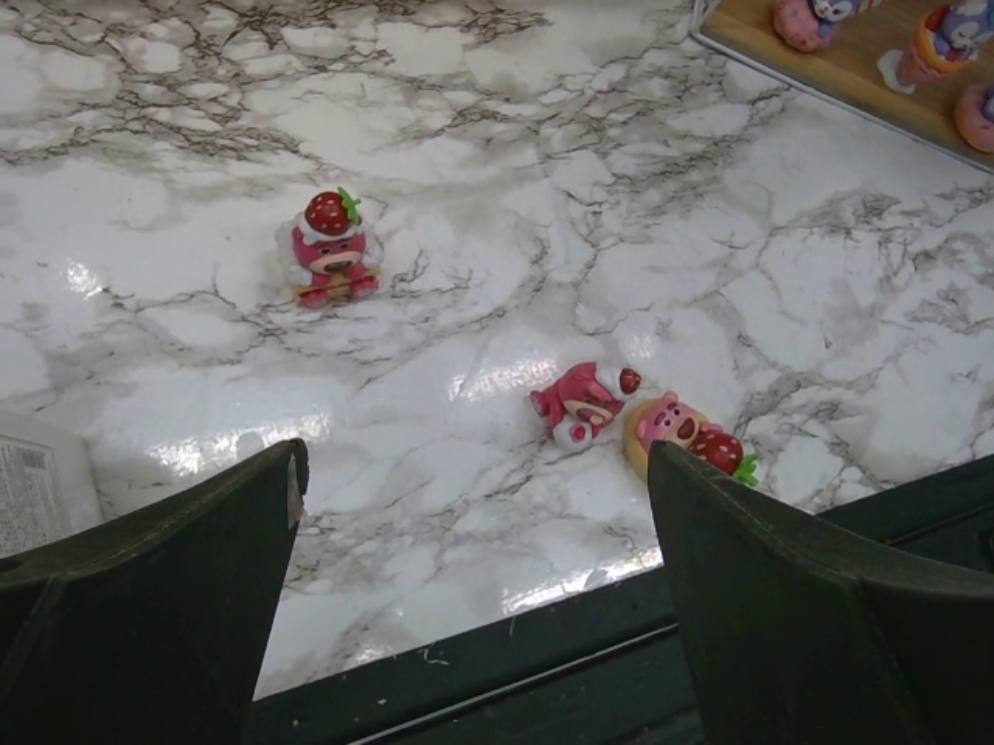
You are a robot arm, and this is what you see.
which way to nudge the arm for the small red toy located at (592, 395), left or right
Right.
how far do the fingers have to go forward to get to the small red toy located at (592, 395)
117 mm.
